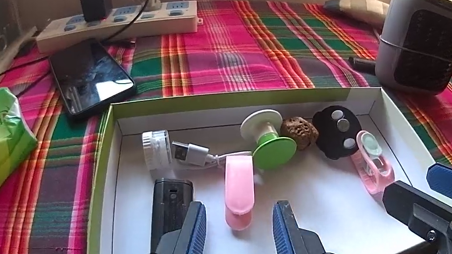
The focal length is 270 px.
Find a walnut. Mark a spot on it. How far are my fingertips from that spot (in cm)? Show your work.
Where the fingertips would meet: at (238, 210), depth ≈ 13.1 cm
Walnut: at (294, 128), depth ≈ 20.0 cm
Forward = object depth - fingertip depth = 20.0 - 13.1 = 6.9 cm
Right of the fingertips ≈ 4.2 cm
Down from the fingertips ≈ -4.4 cm
Distance = √(forward² + right² + down²) = √(6.9² + 4.2² + (-4.4)²) = 9.2 cm
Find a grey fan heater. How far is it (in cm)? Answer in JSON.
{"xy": [421, 40], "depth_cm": 23.4}
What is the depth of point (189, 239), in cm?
8.9
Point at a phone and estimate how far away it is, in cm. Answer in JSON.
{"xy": [92, 79], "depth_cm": 25.3}
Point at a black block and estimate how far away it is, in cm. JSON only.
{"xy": [171, 209], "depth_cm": 15.0}
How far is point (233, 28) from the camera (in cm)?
37.0
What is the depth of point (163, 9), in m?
0.353
